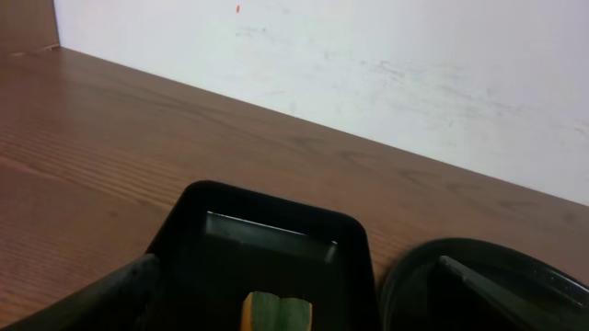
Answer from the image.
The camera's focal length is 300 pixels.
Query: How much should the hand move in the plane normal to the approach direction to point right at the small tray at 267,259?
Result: 0.029 meters left, 0.143 meters down
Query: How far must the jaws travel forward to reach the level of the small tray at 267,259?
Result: About 0.155 meters
